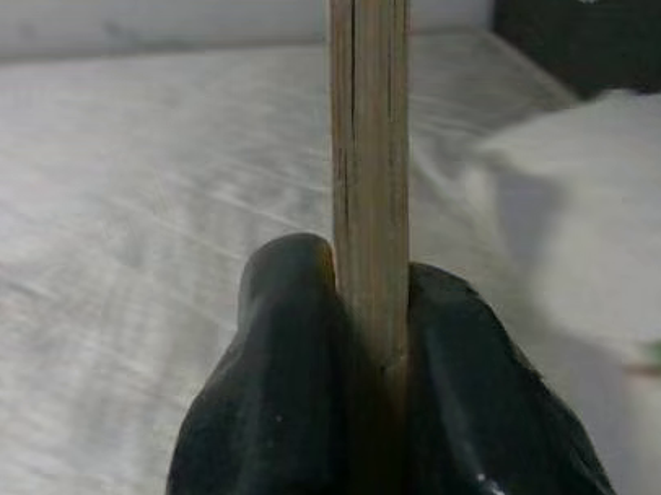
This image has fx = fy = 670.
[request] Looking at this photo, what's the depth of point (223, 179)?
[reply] ~36.3 inches.
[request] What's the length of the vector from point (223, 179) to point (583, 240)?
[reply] ~20.5 inches.
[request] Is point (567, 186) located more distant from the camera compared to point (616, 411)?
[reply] Yep.
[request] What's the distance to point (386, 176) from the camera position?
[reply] ~3.2 inches.
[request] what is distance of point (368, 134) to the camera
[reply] ~3.2 inches.
